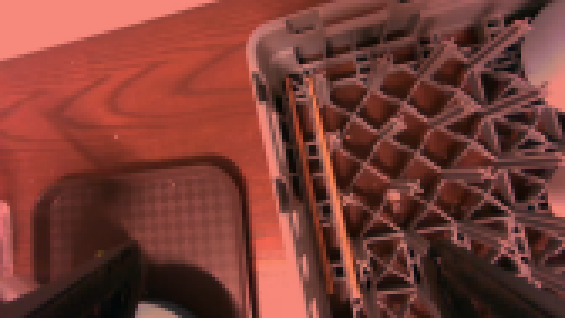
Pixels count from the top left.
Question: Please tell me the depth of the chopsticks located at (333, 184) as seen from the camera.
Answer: 304 mm.

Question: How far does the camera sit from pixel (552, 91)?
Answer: 237 mm.

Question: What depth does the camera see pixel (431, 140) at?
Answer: 304 mm.

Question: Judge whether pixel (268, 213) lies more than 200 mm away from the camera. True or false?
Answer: True.

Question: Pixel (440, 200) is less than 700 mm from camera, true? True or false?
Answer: True.

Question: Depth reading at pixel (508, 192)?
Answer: 276 mm.

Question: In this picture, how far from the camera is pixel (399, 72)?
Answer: 313 mm.

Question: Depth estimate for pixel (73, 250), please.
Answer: 387 mm.

